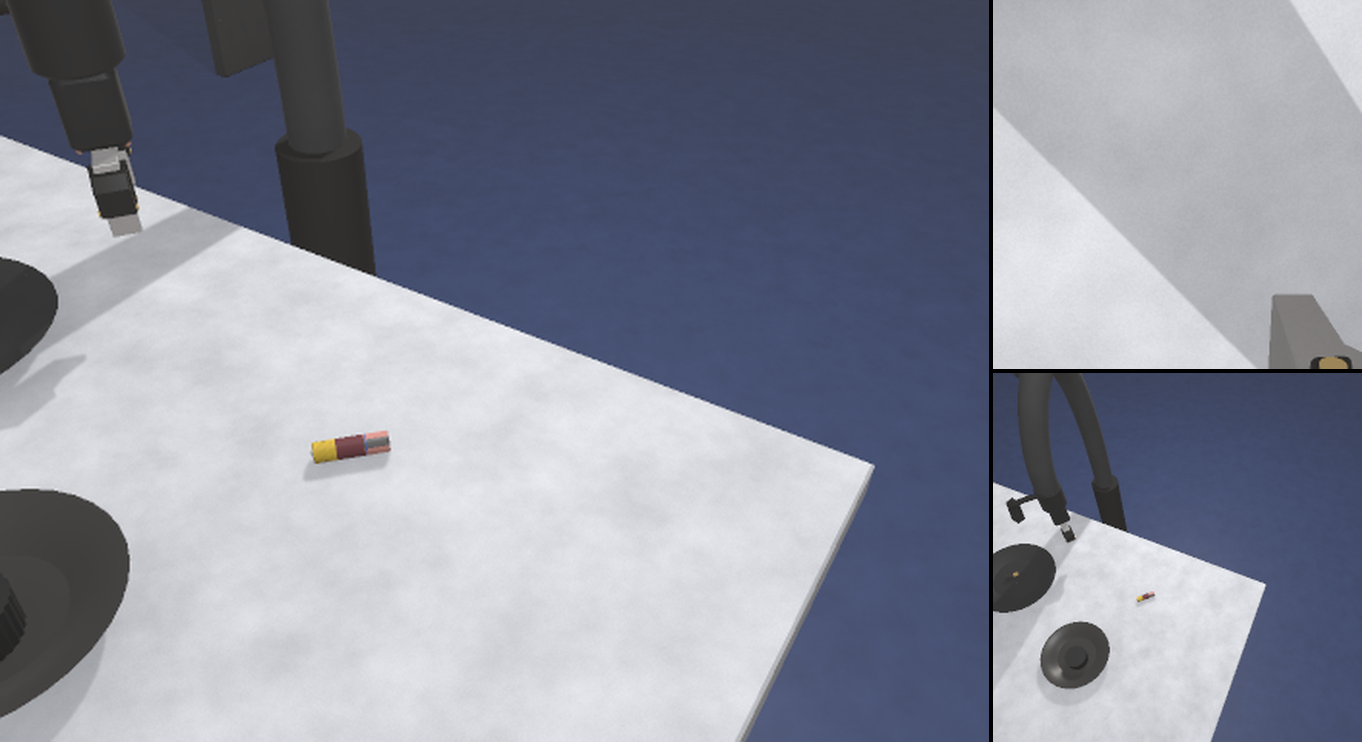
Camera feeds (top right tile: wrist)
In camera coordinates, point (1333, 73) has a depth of eight inches.
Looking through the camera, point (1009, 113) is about eight inches away.
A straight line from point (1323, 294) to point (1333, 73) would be three inches long.
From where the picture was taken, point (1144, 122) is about eight inches away.
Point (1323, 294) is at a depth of nine inches.
